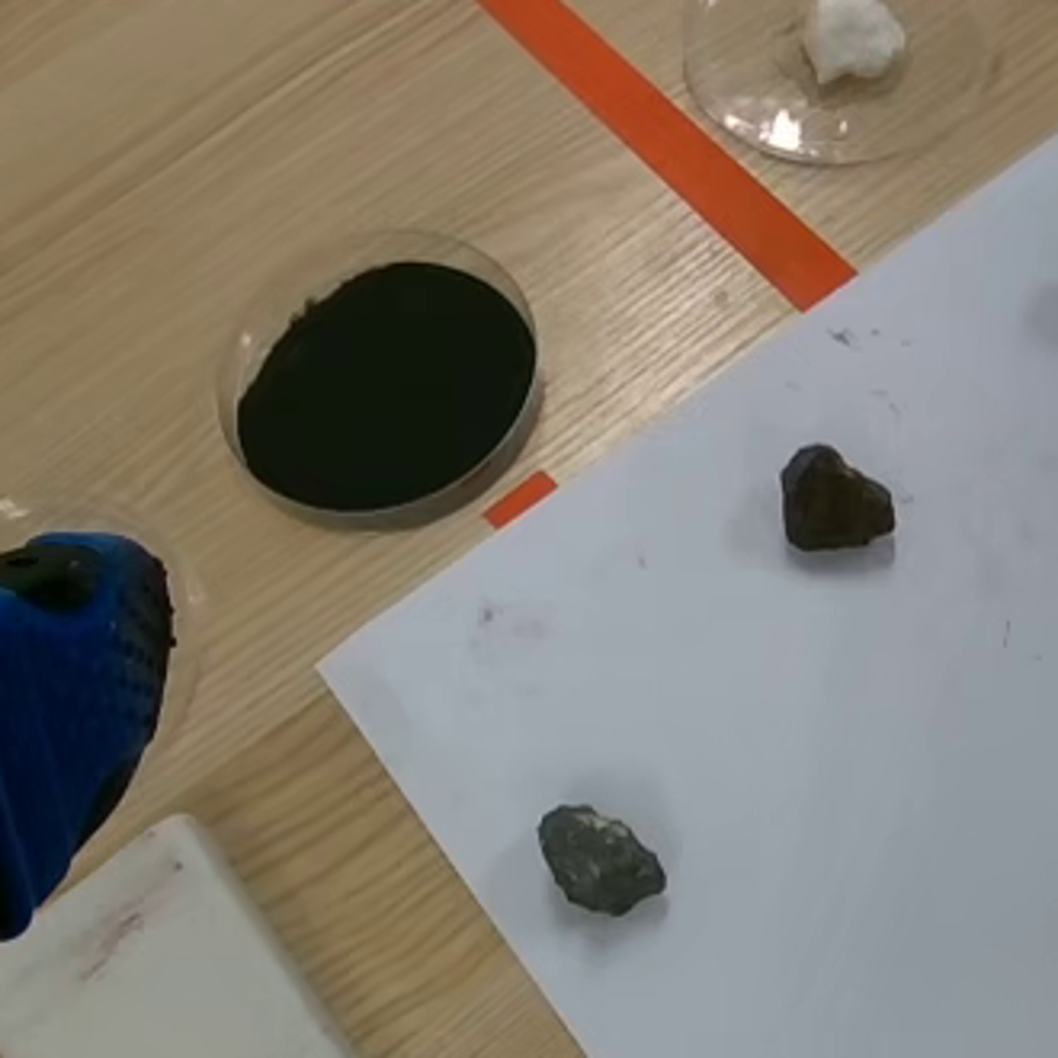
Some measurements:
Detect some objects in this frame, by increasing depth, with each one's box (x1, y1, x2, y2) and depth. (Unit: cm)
dark brown rock: [539, 805, 667, 917]; 27.3 cm
dark brown rock: [782, 442, 898, 551]; 30.1 cm
orange tape strip: [484, 471, 558, 529]; 33.2 cm
black powder: [237, 263, 535, 513]; 34.6 cm

